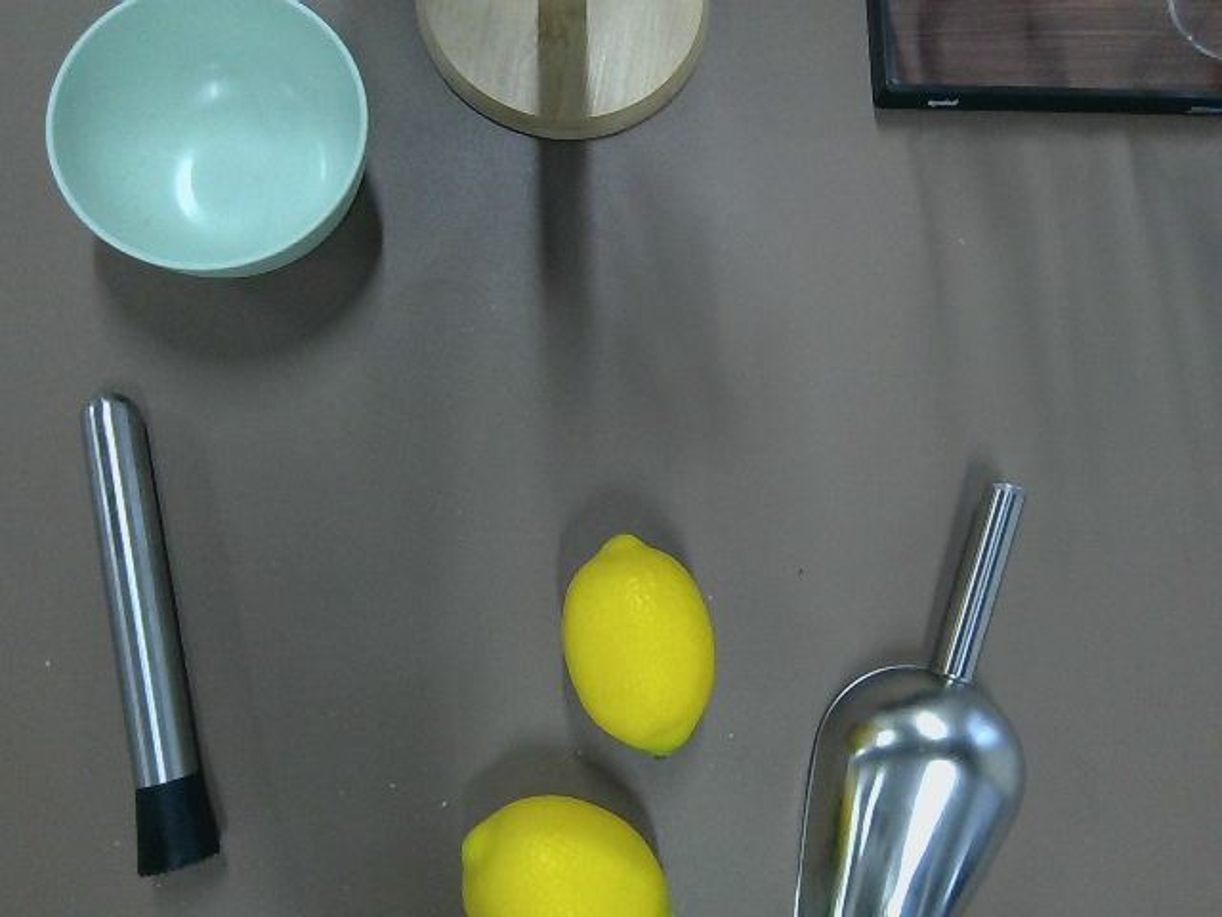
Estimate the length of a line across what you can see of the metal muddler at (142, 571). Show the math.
Real span: about 20.3 cm
Opposite edges: (121, 397), (179, 865)
Span in pixels = sqrt((179 - 121)^2 + (865 - 397)^2) = 472 px
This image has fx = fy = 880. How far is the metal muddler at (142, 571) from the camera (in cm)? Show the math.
Distance from the camera = focal length * real span / span in pixels = 880 * 20.3 / 472 = 37.8 cm
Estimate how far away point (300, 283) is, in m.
0.43
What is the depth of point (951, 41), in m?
0.46
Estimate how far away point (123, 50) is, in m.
0.39
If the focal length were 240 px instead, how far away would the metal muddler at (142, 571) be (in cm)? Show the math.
Distance from the camera = focal length * real span / span in pixels = 240 * 20.3 / 472 = 10.3 cm
